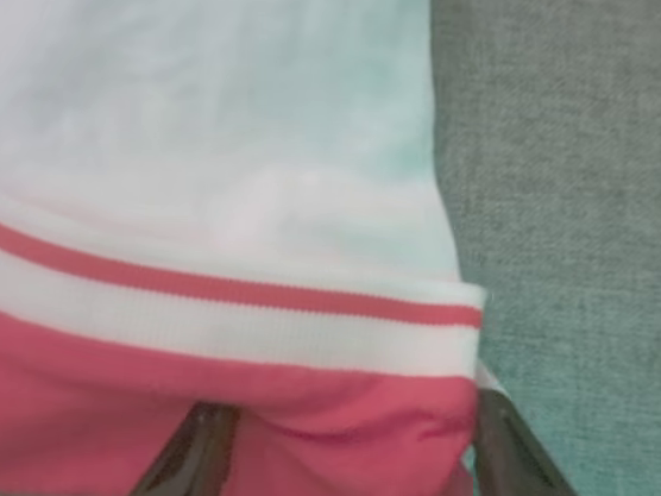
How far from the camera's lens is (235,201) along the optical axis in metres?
0.110

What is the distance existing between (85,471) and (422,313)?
68 mm

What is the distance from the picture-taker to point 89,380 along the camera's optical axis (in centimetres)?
9.7

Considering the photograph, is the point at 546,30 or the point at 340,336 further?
the point at 546,30

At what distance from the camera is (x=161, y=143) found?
0.371 feet

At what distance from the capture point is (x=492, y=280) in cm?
11.2

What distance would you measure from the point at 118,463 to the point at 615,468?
93 millimetres

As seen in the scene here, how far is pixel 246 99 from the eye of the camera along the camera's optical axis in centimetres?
11.5

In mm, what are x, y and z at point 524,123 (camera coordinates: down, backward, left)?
(-23, -118, -37)

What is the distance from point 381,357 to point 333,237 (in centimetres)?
2.4

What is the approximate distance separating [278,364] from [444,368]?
28 mm

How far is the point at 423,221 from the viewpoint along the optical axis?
109mm

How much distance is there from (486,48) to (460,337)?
0.191ft

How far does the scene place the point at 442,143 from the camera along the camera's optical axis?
0.118 m

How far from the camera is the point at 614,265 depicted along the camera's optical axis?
112 mm

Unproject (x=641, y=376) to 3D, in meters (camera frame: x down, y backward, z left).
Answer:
(0.024, -0.107, -0.059)

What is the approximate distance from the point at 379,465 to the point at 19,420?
0.208 ft

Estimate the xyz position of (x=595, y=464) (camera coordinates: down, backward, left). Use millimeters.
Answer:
(40, -104, -50)

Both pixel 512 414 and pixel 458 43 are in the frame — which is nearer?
pixel 512 414

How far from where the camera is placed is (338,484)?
96mm
